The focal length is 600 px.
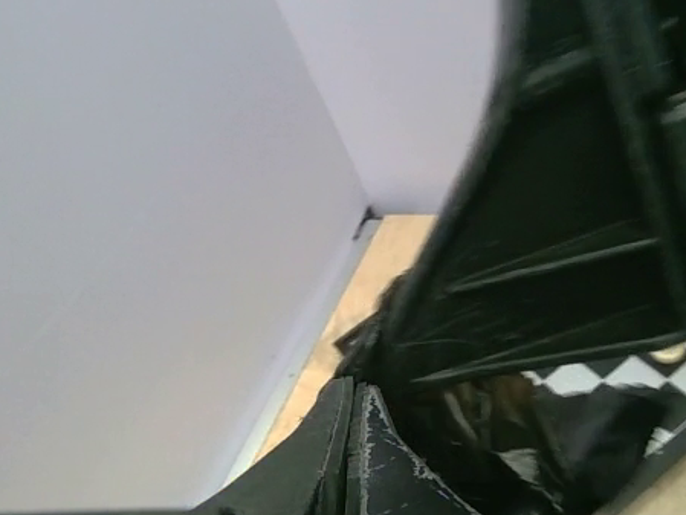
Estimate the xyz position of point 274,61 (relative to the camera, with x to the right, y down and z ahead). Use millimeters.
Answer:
(-74, -214, 676)

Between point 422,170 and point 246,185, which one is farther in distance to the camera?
point 422,170

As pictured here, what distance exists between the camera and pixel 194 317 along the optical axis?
1.924ft

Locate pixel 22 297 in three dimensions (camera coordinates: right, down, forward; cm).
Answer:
(-23.5, 3.0, 45.1)

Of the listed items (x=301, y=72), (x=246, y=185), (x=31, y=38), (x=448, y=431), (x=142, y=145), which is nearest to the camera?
(x=448, y=431)

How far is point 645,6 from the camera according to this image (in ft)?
0.347

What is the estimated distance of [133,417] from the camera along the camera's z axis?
52.8cm

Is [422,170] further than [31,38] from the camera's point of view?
Yes

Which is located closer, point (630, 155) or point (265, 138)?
point (630, 155)

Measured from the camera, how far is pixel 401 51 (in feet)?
2.143

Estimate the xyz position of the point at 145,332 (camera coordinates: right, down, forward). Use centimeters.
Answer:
(-17.4, 6.7, 53.9)

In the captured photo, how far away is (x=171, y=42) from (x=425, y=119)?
0.289m

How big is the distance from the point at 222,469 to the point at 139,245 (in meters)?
0.244

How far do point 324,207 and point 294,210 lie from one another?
0.061 metres

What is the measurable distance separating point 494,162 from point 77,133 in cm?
43.7

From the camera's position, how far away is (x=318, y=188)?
0.745 m

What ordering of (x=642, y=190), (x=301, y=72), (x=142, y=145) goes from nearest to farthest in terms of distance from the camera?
(x=642, y=190) → (x=142, y=145) → (x=301, y=72)

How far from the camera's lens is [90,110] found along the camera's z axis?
0.497m

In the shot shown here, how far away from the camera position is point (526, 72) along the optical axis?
0.119m

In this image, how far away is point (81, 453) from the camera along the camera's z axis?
0.489 meters

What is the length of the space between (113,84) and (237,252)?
0.199 m

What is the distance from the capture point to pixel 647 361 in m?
0.482

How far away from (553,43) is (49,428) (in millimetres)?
474
